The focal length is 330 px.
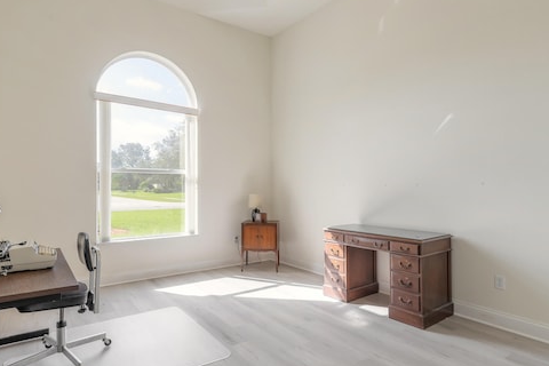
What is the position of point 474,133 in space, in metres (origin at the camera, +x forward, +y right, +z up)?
(3.01, 1.74, 0.44)

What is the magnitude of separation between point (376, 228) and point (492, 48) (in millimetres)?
1923

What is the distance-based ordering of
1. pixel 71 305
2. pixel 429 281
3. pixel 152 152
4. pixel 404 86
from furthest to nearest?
pixel 152 152, pixel 404 86, pixel 429 281, pixel 71 305

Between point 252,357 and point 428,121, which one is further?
point 428,121

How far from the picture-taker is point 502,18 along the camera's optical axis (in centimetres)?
285

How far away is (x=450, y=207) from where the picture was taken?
317 centimetres

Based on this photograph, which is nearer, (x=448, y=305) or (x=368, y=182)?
(x=448, y=305)

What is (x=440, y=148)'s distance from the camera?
323 cm

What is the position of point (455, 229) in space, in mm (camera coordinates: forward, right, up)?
(3136, 1652, -425)

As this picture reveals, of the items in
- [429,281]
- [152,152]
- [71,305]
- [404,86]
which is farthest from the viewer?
[152,152]

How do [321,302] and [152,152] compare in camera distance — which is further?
[152,152]

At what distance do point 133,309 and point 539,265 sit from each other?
3.46 m

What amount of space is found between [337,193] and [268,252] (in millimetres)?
1497

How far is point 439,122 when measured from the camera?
128 inches

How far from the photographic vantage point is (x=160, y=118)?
4.32m

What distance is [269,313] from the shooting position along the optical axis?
3083mm

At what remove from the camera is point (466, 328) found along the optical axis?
283cm

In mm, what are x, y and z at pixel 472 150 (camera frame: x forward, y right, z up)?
(3010, 1731, 286)

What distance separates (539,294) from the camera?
105 inches

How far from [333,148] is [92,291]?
3.14 meters

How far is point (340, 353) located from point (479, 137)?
2.15 m

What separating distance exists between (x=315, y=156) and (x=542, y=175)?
8.03 feet

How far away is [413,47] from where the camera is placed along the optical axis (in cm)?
345
